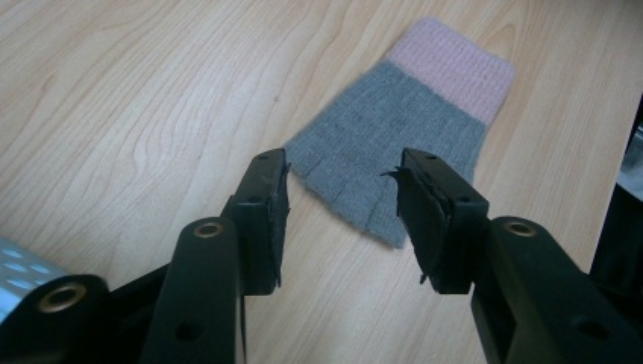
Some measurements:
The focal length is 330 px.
Input: For someone facing the lens head-on, which arm, left or right, would have to reach across their body to touch the pink cuff?
Output: right
Input: To centre the pink cuff in the photo, should the pink cuff be slid left or right, as seen from the camera?
Output: left
